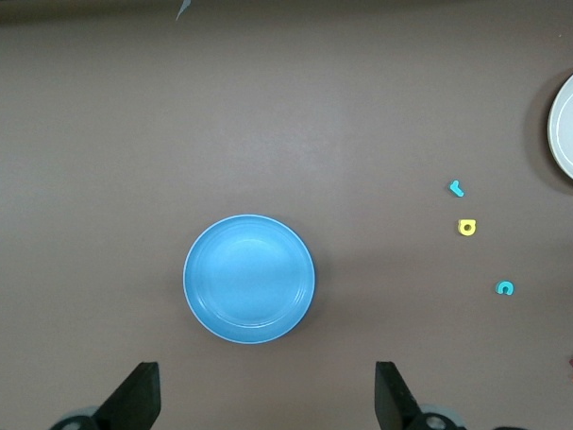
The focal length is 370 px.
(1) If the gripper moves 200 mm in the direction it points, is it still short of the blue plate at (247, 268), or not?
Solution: yes
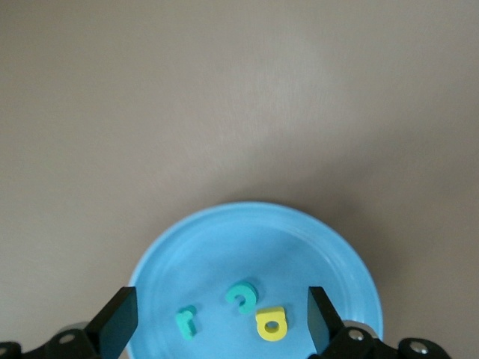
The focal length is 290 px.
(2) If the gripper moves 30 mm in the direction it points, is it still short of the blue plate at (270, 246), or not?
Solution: yes
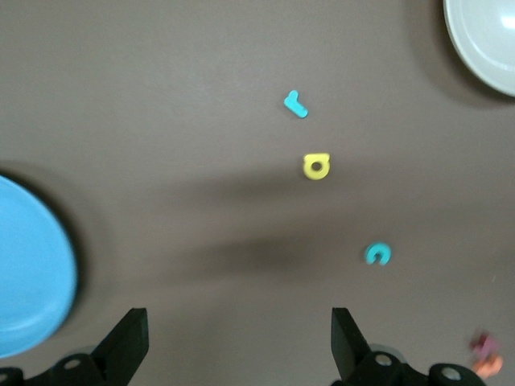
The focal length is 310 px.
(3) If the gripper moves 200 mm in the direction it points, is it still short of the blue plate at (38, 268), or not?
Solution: no
